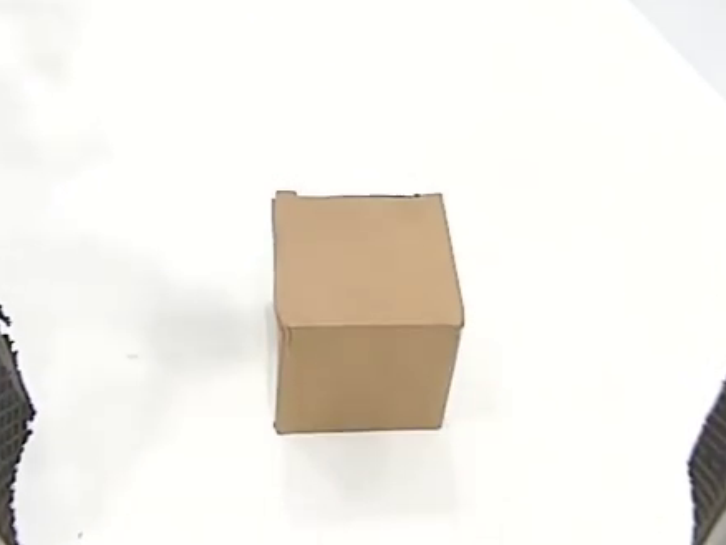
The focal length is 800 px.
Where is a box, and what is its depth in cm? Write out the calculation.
Position in the image: (363, 274)
Edges: (367, 197), (369, 429)
Size in the image = √((369 - 367)² + (429 - 197)²) = 232 px
Actual size ≈ 10.9 cm
Depth = focal length · actual size / size in the image = 800 · 10.9 / 232 = 37.6 cm
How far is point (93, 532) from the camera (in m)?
0.339
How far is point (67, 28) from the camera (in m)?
0.616
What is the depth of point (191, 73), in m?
0.587
